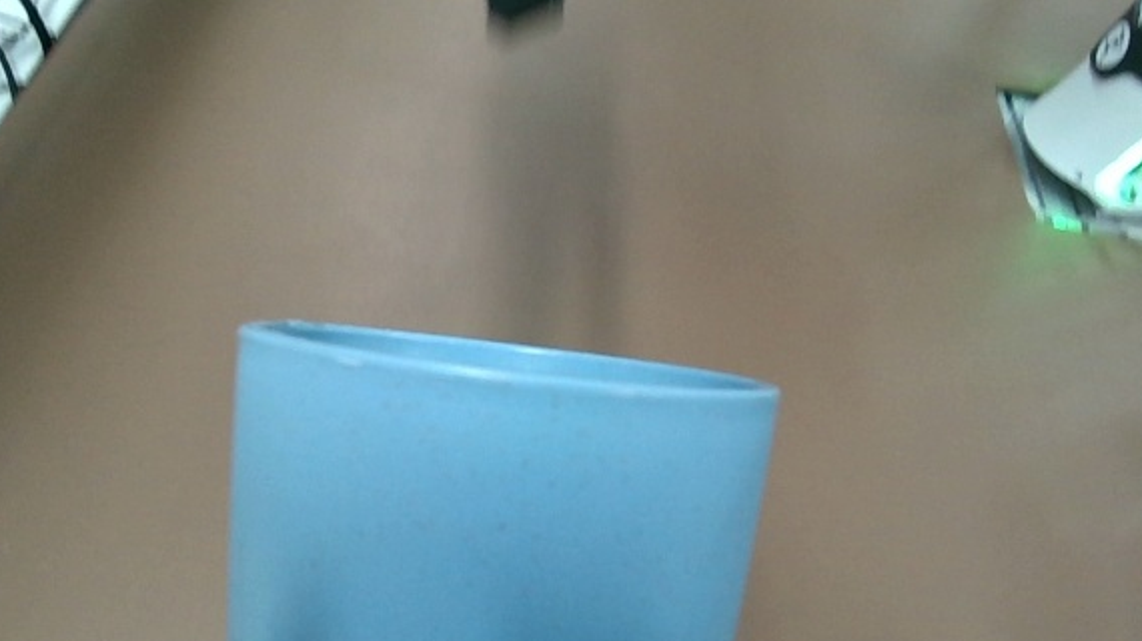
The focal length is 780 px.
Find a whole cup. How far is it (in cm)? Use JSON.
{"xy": [493, 539], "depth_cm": 8.6}
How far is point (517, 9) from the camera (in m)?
0.432
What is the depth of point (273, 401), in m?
0.090
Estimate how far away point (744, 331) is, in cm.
63.1
